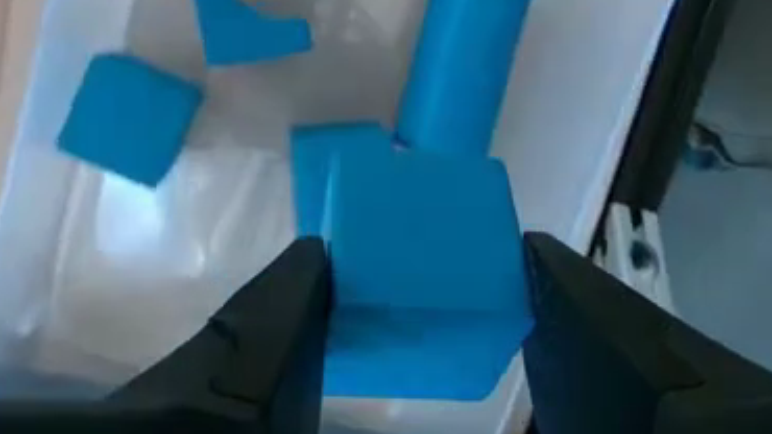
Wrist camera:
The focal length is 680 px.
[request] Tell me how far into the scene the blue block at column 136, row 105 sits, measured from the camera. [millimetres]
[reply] Around 187 millimetres.
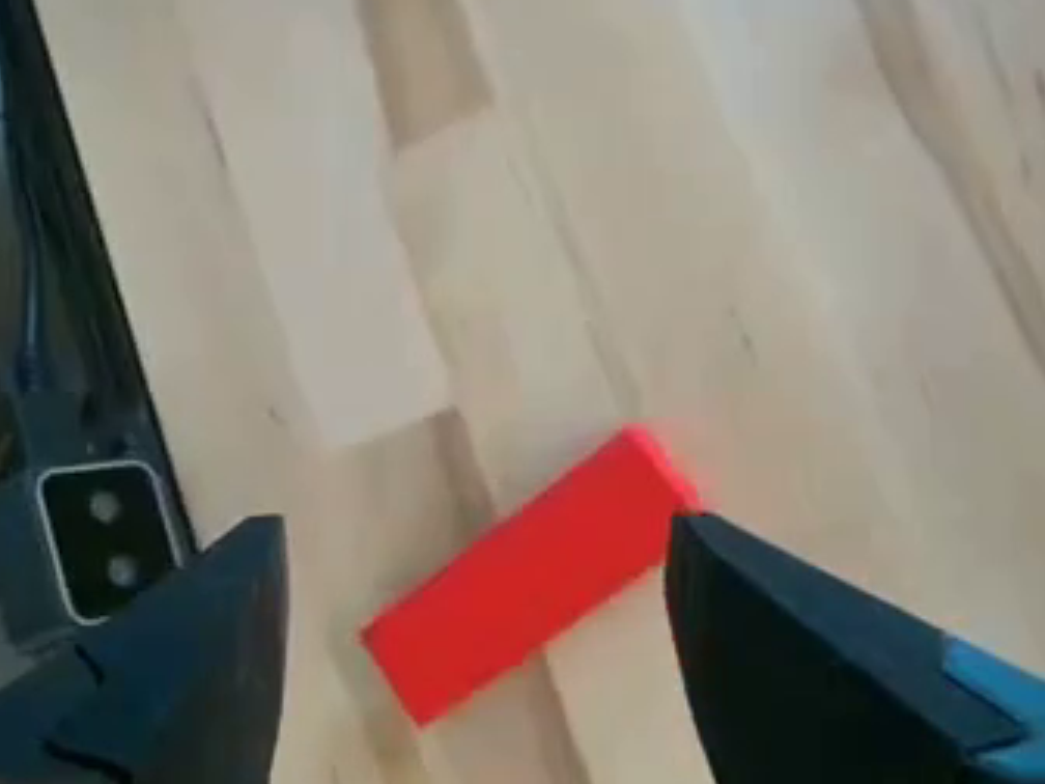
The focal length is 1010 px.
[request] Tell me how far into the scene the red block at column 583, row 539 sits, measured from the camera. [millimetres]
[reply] Around 238 millimetres.
